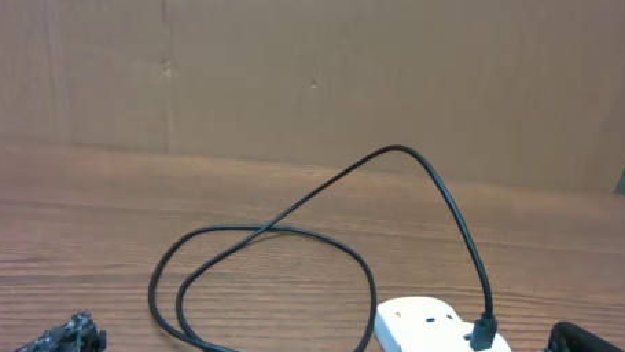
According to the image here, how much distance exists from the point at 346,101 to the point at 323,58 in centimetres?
6.4

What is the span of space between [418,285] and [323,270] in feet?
0.291

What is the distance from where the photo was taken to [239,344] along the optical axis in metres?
0.328

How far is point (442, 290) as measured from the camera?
0.404 metres

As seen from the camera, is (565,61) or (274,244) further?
(565,61)

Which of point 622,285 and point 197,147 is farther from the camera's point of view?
point 197,147

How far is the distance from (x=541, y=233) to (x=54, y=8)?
0.653m

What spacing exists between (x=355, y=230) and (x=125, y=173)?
29.2 cm

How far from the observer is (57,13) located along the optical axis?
56.3 cm

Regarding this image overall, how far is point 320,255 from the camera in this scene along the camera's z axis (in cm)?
43.7

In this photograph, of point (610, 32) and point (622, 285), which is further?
point (610, 32)

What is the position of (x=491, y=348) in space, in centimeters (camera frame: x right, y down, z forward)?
(10.8, 10.4, 26.3)

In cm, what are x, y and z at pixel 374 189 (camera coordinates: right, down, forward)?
(8.1, 1.7, 57.8)

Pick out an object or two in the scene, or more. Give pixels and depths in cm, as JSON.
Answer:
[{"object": "black plug", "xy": [484, 337], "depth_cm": 26.2}]

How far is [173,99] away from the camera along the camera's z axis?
0.603 m

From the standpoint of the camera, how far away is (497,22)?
0.556m

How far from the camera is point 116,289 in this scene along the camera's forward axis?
36.9 centimetres

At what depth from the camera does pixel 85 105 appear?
607 millimetres
